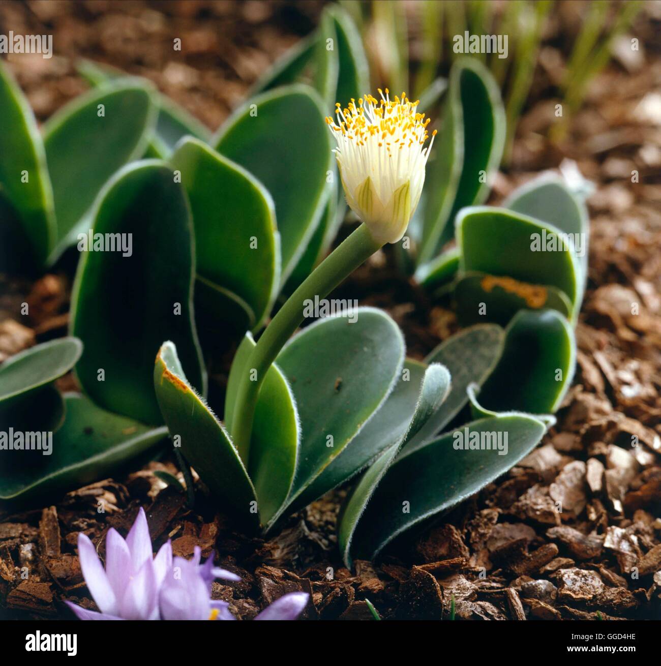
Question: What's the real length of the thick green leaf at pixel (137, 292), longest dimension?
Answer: Roughly 11.3 centimeters.

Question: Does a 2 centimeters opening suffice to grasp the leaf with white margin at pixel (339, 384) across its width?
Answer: No.

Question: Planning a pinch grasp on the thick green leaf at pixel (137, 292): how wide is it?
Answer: Roughly 5.2 centimeters.

